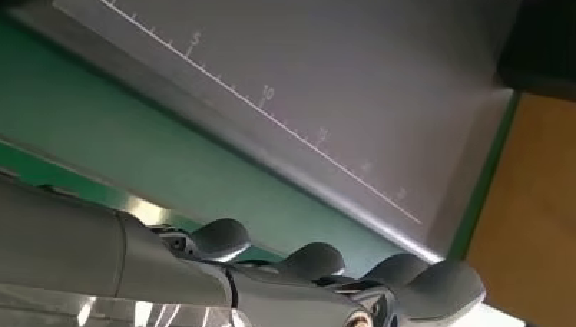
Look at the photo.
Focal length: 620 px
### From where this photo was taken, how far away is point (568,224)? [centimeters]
50.9 cm

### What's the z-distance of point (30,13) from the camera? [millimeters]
202 mm

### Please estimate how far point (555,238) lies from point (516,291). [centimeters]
5.6 cm

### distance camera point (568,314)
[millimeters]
500 mm

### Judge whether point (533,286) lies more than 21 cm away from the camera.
yes

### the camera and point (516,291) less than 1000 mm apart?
yes

